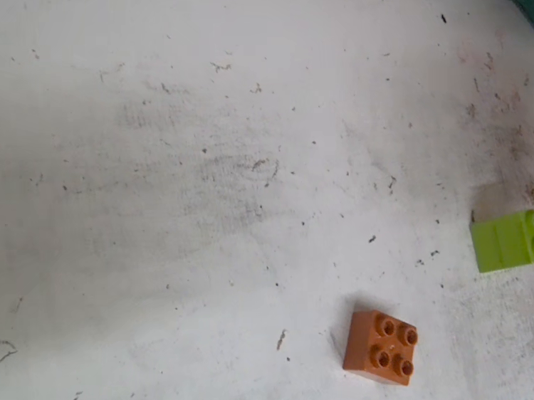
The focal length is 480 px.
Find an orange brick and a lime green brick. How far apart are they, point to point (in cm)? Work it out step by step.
Orange brick: at (383, 339), depth ≈ 25.6 cm
Lime green brick: at (511, 241), depth ≈ 31.0 cm
Gap in the image plane ≈ 11.1 cm
Depth gap = 31.0 - 25.6 = 5.4 cm
Total distance = √(gap in the image plane² + depth gap²) = √(11.1² + 5.4²) = 12.3 cm
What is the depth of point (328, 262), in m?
0.271
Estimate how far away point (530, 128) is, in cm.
37.2
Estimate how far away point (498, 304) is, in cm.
32.9
